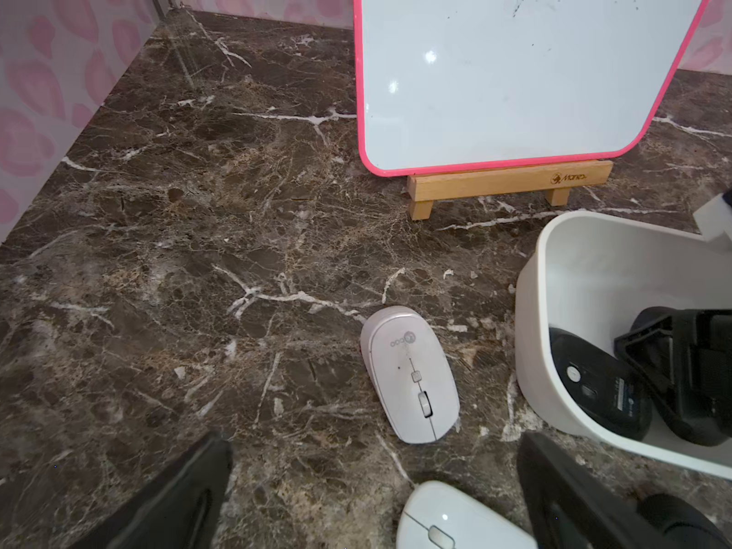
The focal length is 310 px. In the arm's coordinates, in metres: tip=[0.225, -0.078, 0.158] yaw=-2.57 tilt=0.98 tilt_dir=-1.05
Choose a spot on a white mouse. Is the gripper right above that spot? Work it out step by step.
White mouse: at (403, 355)
Going straight down, the gripper lands at: (358, 454)
Offset right in the image ≈ 0.031 m
Offset up in the image ≈ 0.059 m
Image right, in the arm's axes = (cos(yaw), sin(yaw)) = (cos(-2.57), sin(-2.57)) = (-0.841, -0.541)
Image up, in the arm's axes = (-sin(yaw), cos(yaw)) = (0.541, -0.841)
Move = offset right × image right + offset up × image up = 0.031 × (-0.841, -0.541) + 0.059 × (0.541, -0.841) = (0.006, -0.066) m
Goal = tip + move = (0.225, -0.078) + (0.006, -0.066) = (0.231, -0.144) m
Length of the move = √(0.006² + (-0.066)²) = 0.066 m
Lined up (within 0.02 m)? 0.066 ≥ 0.02, so no
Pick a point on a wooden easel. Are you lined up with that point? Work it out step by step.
Wooden easel: at (553, 178)
Going straight down, the gripper lands at: (358, 454)
Offset right in the image ≈ 0.171 m
Offset up in the image ≈ 0.206 m
Image right, in the arm's axes = (cos(yaw), sin(yaw)) = (cos(-2.57), sin(-2.57)) = (-0.841, -0.541)
Image up, in the arm's axes = (-sin(yaw), cos(yaw)) = (0.541, -0.841)
Move = offset right × image right + offset up × image up = 0.171 × (-0.841, -0.541) + 0.206 × (0.541, -0.841) = (-0.032, -0.266) m
Goal = tip + move = (0.225, -0.078) + (-0.032, -0.266) = (0.193, -0.344) m
Length of the move = √((-0.032)² + (-0.266)²) = 0.268 m
Lined up (within 0.02 m)? 0.268 ≥ 0.02, so no
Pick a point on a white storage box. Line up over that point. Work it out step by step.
White storage box: at (608, 266)
Going straight down, the gripper lands at: (358, 454)
Offset right in the image ≈ 0.225 m
Offset up in the image ≈ 0.142 m
Image right, in the arm's axes = (cos(yaw), sin(yaw)) = (cos(-2.57), sin(-2.57)) = (-0.841, -0.541)
Image up, in the arm's axes = (-sin(yaw), cos(yaw)) = (0.541, -0.841)
Move = offset right × image right + offset up × image up = 0.225 × (-0.841, -0.541) + 0.142 × (0.541, -0.841) = (-0.112, -0.241) m
Goal = tip + move = (0.225, -0.078) + (-0.112, -0.241) = (0.113, -0.319) m
Length of the move = √((-0.112)² + (-0.241)²) = 0.266 m
Lined up to begin with (within 0.02 m)? 0.266 ≥ 0.02, so no
